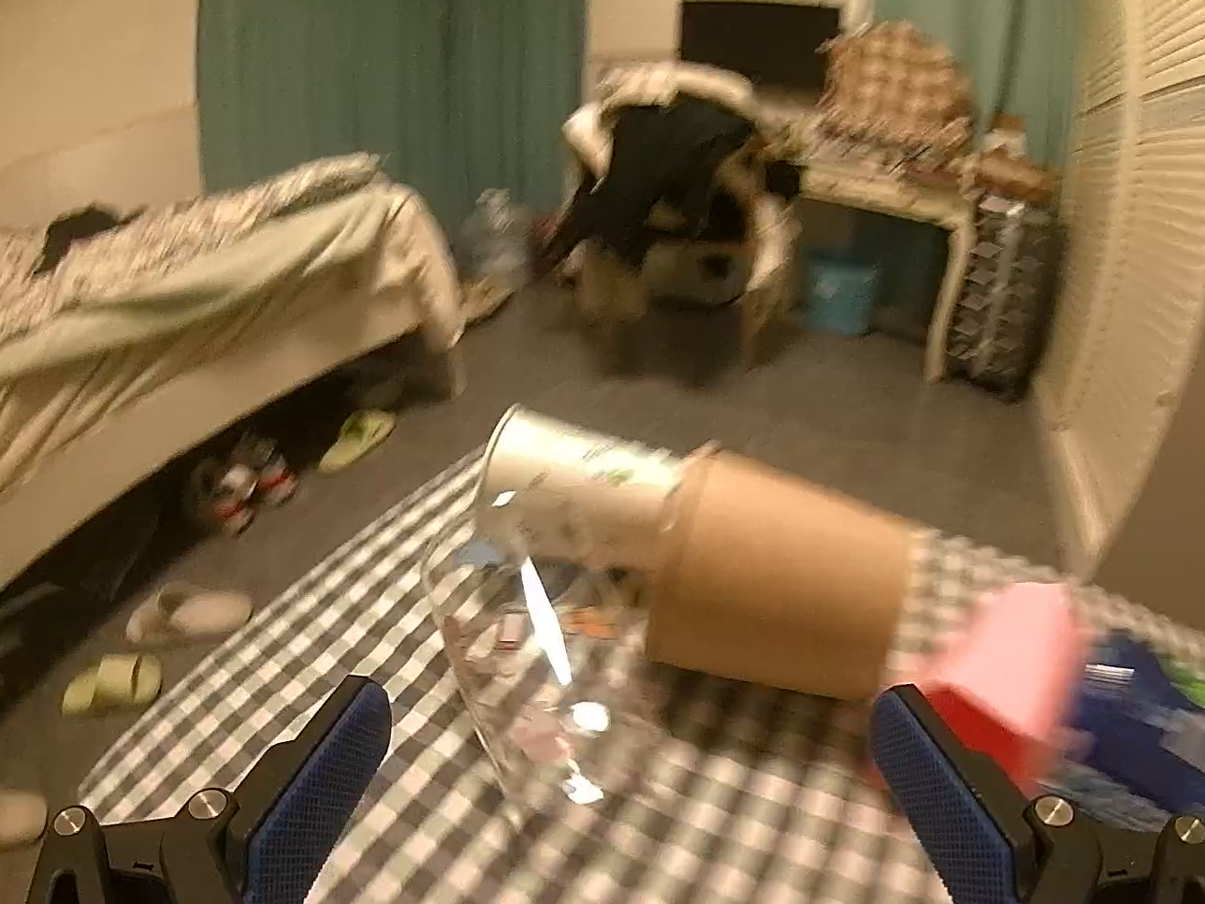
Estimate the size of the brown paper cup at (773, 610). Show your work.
Actual size ≈ 7.5 cm
Endpoints: (757, 682), (802, 482)
Apparent size = √((802 - 757)² + (682 - 482)²) = 205 px
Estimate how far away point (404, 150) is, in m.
2.612
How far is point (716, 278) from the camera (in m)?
2.112
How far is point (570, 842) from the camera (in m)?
0.173
